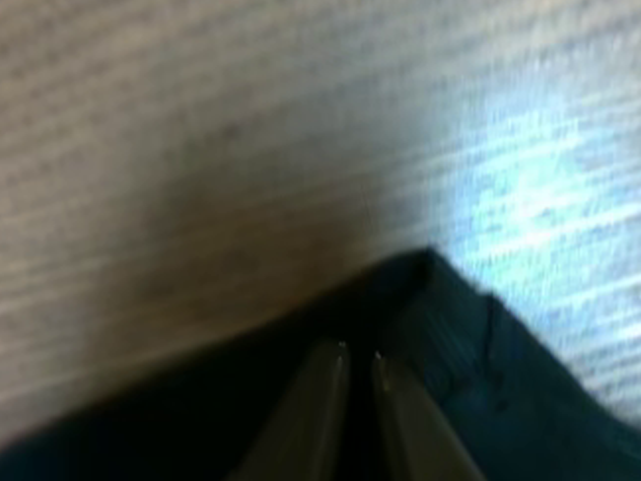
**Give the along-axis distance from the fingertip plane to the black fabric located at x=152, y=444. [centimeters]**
1.8

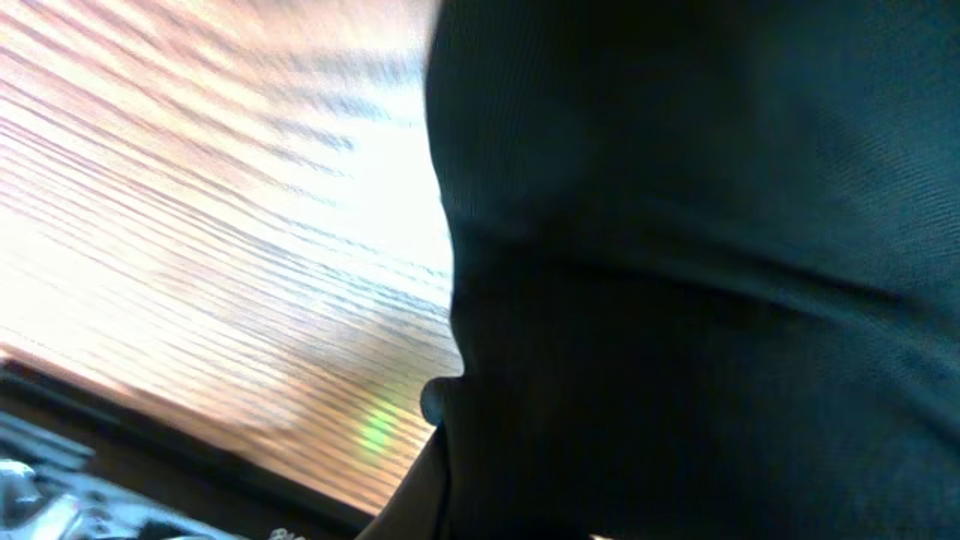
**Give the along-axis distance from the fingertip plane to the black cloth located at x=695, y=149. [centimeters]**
2.4

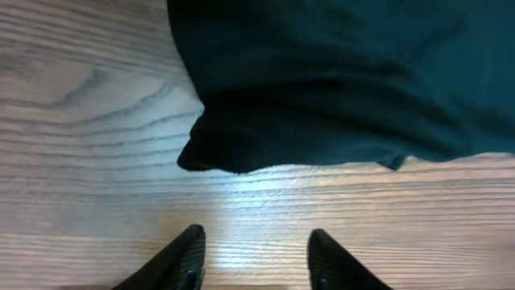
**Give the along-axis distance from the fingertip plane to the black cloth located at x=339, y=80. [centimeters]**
6.4

